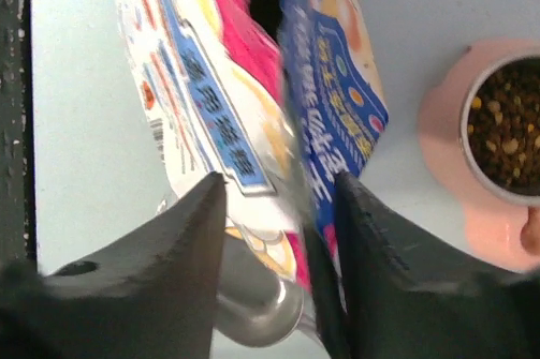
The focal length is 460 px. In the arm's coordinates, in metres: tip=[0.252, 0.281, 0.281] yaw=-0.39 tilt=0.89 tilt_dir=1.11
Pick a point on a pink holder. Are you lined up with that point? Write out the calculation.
Pink holder: pixel (527, 230)
Going straight down, the gripper lands at: (258, 147)
Gap right in the image ≈ 0.232 m
Gap up in the image ≈ -0.076 m
Image right, in the arm's axes = (cos(yaw), sin(yaw)) = (cos(-0.39), sin(-0.39)) = (0.925, -0.380)
Image up, in the arm's axes = (-sin(yaw), cos(yaw)) = (0.380, 0.925)
Move = gap right · image right + gap up · image up = 0.232 · (0.925, -0.380) + (-0.076) · (0.380, 0.925) = (0.186, -0.158) m
Goal = tip + move = (0.252, 0.281) + (0.186, -0.158) = (0.438, 0.123) m
Distance to move = √(0.186² + (-0.158)²) = 0.244 m
Lined up (within 0.02 m)? 0.244 ≥ 0.02, so no
